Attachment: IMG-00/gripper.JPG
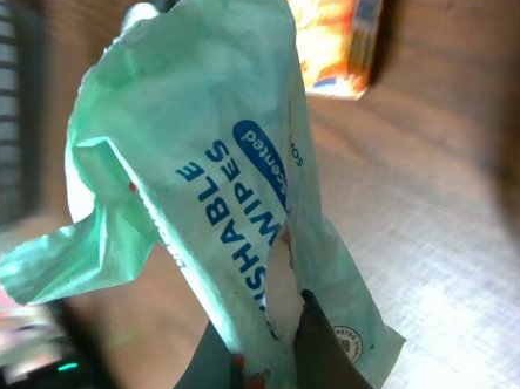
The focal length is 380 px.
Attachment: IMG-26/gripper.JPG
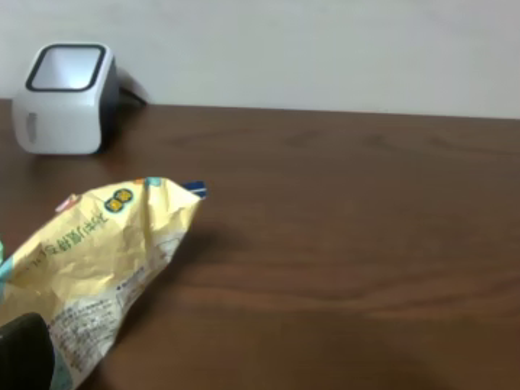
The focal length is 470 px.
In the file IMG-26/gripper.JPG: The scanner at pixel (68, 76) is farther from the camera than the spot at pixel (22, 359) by 41.4 cm.
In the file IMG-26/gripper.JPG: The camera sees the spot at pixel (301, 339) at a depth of 30.0 cm.
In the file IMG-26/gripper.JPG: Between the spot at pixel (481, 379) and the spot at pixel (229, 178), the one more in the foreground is the spot at pixel (481, 379).
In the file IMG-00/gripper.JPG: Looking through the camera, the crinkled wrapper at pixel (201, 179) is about 7.3 cm away.
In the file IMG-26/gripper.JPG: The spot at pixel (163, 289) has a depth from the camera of 33.9 cm.
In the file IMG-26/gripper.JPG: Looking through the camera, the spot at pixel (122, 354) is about 29.3 cm away.
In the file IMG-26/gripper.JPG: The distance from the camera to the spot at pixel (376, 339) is 29.9 cm.
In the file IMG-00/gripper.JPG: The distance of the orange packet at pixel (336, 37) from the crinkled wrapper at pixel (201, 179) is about 10.2 cm.
